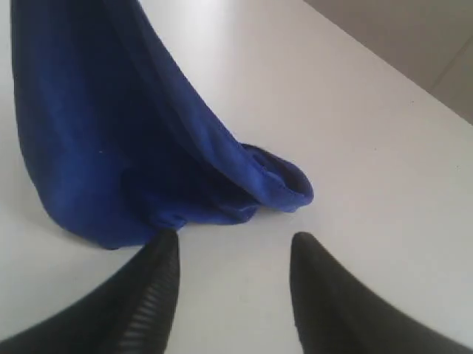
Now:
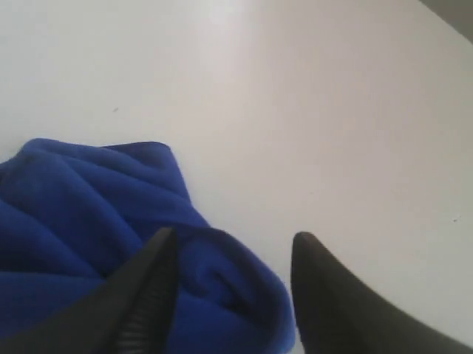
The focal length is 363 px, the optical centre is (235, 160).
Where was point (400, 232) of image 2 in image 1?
[346, 155]
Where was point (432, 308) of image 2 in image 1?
[366, 191]
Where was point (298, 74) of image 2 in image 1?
[281, 74]
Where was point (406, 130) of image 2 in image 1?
[347, 104]
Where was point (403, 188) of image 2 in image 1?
[347, 133]
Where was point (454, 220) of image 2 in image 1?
[377, 149]
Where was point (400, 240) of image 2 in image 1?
[347, 159]
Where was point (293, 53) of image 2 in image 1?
[277, 63]
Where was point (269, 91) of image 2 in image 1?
[264, 83]
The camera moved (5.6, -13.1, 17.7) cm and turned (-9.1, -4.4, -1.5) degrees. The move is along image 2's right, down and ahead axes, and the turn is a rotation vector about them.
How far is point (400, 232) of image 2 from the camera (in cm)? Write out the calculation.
Match in image 1: (346, 155)
Lens distortion: small
Without the rotation = (346, 155) rotated by (9.1, 4.4, 1.5) degrees = (380, 99)
Shift in y = 99 − 232 = -133 px
Pixels from centre = 99 − 160 = -61 px
Depth = (focal length × move down − pixels from centre × move ahead) ÷ shift = (363 × (-13.1) − (-61) × 17.7) ÷ (-133) = (-4755.3 − (-1079.7)) ÷ (-133) = -3675.6 ÷ (-133) = 27.6 cm
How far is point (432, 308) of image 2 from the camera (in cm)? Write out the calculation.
Match in image 1: (366, 191)
Lens distortion: small
Without the rotation = (366, 191) rotated by (9.1, 4.4, 1.5) degrees = (398, 137)
Shift in y = 137 − 308 = -171 px
Pixels from centre = 137 − 160 = -23 px
Depth = (focal length × move down − pixels from centre × move ahead) ÷ shift = (363 × (-13.1) − (-23) × 17.7) ÷ (-171) = (-4755.3 − (-407.1)) ÷ (-171) = -4348.2 ÷ (-171) = 25.4 cm
